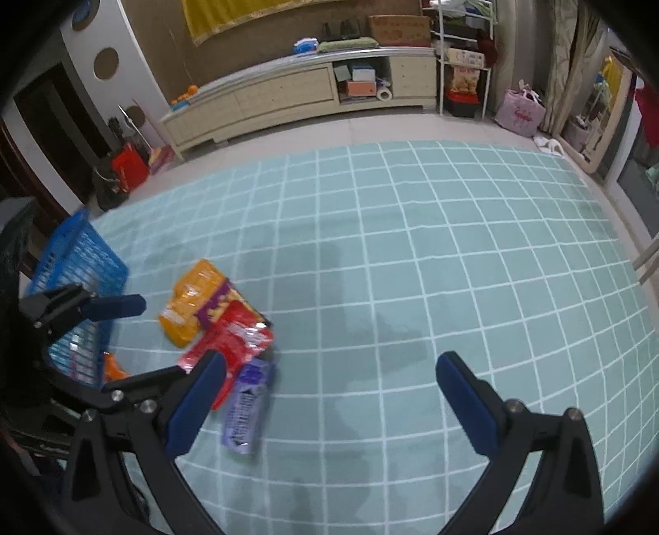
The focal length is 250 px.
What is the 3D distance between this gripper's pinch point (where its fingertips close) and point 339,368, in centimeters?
6.7

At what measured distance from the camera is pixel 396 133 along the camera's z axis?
1058mm

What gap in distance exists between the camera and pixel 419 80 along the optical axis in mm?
992

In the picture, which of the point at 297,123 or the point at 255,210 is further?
the point at 297,123

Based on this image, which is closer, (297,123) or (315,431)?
(315,431)

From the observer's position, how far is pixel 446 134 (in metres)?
1.012

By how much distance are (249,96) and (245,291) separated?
1371 millimetres

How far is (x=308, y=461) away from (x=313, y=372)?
0.239 ft

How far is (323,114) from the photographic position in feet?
3.999

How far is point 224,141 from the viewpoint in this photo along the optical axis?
1.342 m

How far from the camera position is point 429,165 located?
0.286 m

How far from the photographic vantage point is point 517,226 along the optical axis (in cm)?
21.9

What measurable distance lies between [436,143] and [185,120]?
1535mm

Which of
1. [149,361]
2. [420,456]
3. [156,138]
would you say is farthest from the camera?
[156,138]

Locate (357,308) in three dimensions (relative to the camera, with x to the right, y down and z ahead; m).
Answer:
(0.023, 0.023, 0.210)

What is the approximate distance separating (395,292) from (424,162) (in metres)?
0.194

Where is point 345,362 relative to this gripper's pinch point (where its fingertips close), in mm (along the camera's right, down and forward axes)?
(11, 27, 60)

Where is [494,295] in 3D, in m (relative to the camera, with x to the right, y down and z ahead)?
(0.147, 0.014, 0.191)

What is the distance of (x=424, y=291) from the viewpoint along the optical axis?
0.678ft

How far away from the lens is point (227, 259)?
26.4 centimetres

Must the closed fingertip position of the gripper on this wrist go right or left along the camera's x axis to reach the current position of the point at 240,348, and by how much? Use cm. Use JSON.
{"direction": "left", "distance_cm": 7.3}

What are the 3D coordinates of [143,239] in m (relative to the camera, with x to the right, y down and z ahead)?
(-0.301, -0.066, 0.325)

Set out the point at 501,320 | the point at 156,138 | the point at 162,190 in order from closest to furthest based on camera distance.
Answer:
the point at 501,320, the point at 162,190, the point at 156,138

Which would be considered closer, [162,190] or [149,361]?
[149,361]

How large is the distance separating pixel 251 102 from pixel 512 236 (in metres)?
1.453

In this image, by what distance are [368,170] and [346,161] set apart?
1.44 inches

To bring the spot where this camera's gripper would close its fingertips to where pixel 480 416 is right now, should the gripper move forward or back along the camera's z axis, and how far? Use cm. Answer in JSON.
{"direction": "back", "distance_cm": 6.5}
